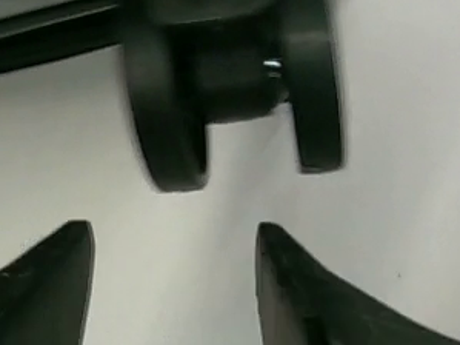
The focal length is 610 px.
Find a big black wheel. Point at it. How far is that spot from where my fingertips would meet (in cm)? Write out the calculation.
Where the fingertips would meet: at (164, 227), depth ~ 14.9 cm
Big black wheel: at (168, 120), depth ~ 12.8 cm
Forward = object depth - fingertip depth = 12.8 - 14.9 = -2.1 cm
Right of the fingertips ~ 0.2 cm
Down from the fingertips ~ -2.5 cm
Straight-line distance = sqrt(forward**2 + right**2 + down**2) = sqrt((-2.1)**2 + 0.2**2 + (-2.5)**2) = 3.3 cm
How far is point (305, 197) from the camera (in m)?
0.32
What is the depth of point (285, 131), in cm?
31.2
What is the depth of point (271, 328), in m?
0.12
